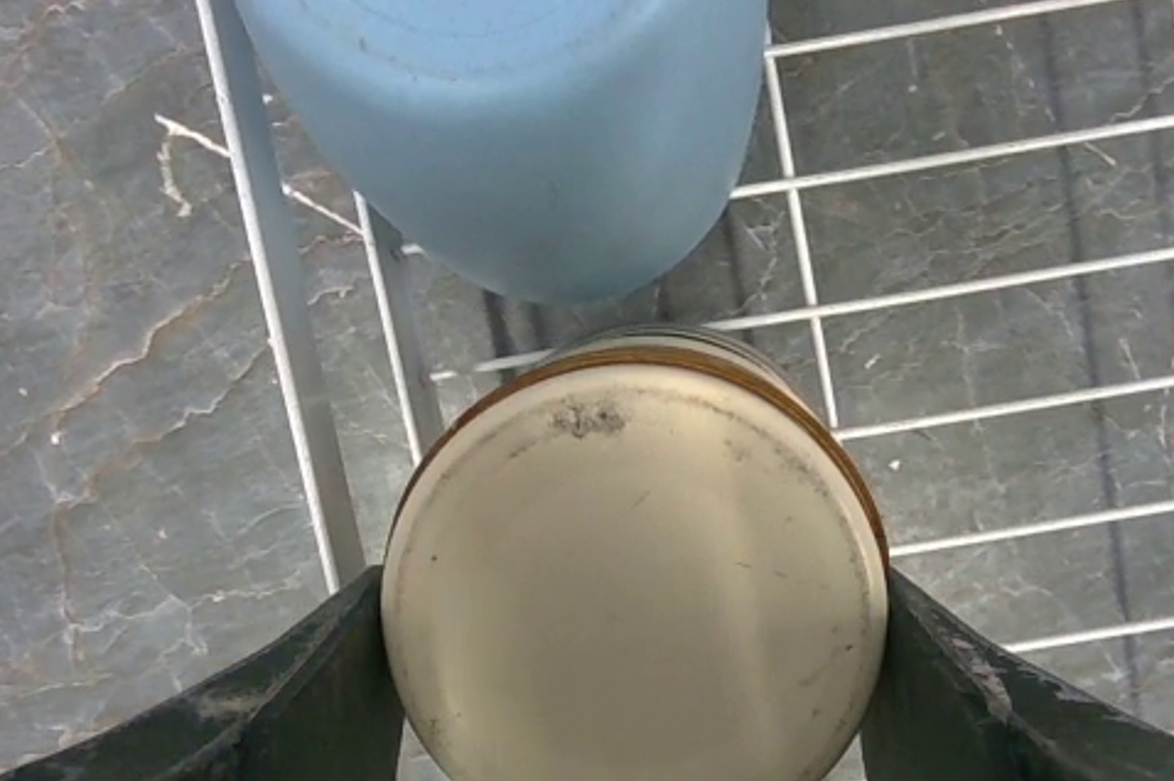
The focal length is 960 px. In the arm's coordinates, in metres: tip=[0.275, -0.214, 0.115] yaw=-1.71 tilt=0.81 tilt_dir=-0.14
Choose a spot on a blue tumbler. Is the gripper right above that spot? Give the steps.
Blue tumbler: at (517, 60)
Spot straight below the gripper: (633, 588)
Offset right in the image ≈ -0.011 m
Offset up in the image ≈ 0.063 m
Image right, in the arm's axes = (cos(yaw), sin(yaw)) = (cos(-1.71), sin(-1.71)) = (-0.139, -0.990)
Image up, in the arm's axes = (-sin(yaw), cos(yaw)) = (0.990, -0.139)
Move = offset right × image right + offset up × image up = -0.011 × (-0.139, -0.990) + 0.063 × (0.990, -0.139) = (0.064, 0.002) m
New position = tip + move = (0.275, -0.214) + (0.064, 0.002) = (0.339, -0.212) m
Distance to move = √(0.064² + 0.002²) = 0.064 m
Lined up (within 0.02 m)? 0.064 ≥ 0.02, so no
